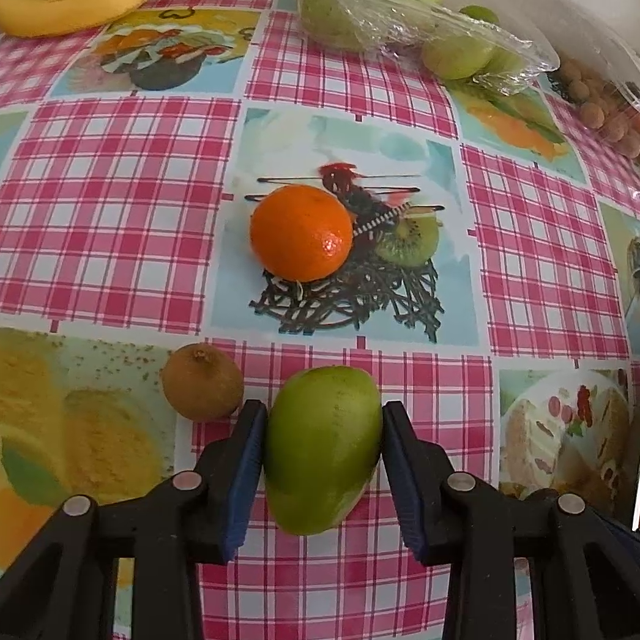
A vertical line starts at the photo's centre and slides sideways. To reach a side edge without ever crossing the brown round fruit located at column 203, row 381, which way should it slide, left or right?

right

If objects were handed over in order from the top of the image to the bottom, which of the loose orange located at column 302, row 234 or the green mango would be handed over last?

the green mango

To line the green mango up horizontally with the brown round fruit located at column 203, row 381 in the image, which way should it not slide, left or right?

right

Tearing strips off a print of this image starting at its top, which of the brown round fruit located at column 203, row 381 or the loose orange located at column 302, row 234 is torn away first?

the loose orange

